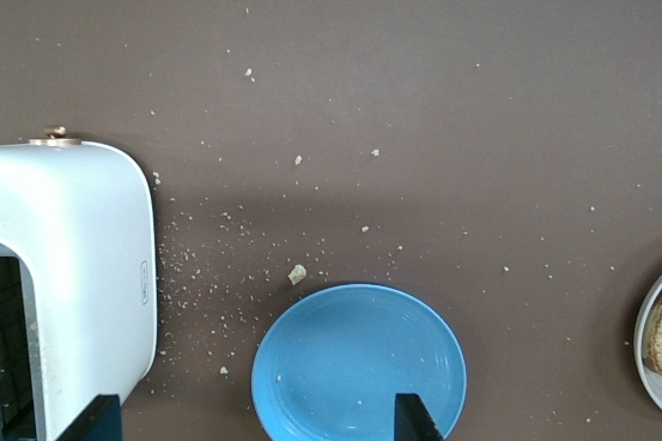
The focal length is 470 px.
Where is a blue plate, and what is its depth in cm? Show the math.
Pixel: (352, 345)
Edge pixels: (273, 440), (442, 318)
Size in pixels = √((442 - 273)² + (440 - 318)²) = 208 px
Real size ≈ 19.7 cm
Distance = focal length × real size / size in pixels = 470 × 19.7 / 208 = 44.5 cm
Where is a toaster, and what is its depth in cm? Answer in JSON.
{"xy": [38, 225], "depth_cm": 26.7}
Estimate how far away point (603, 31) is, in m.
0.38
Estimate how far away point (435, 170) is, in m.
0.41
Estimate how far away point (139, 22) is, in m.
0.39
